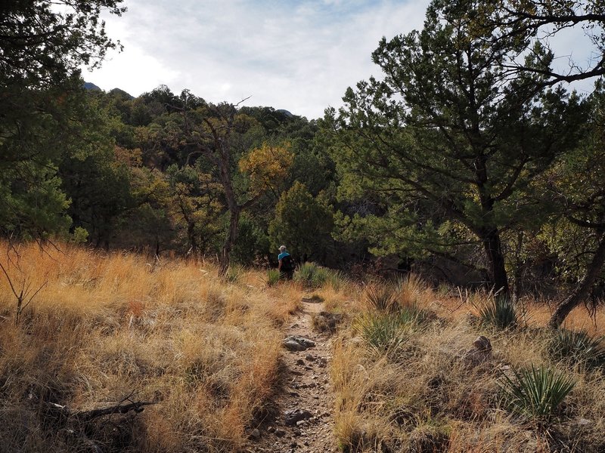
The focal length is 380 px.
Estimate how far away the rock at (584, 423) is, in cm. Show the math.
Endpoints: (576, 421), (592, 423)
Physical size ≈ 15.1 cm
Size in the image = √((592 − 576)² + (423 − 421)²) = 16 px
Distance from the camera = focal length × physical size / size in the image = 380 × 15.1 / 16 = 358.6 cm
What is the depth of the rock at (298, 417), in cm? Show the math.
Endpoints: (284, 421), (312, 414)
Physical size ≈ 29.9 cm
Size in the image = √((312 − 284)² + (421 − 414)²) = 29 px
Distance from the camera = focal length × physical size / size in the image = 380 × 29.9 / 29 = 391.8 cm
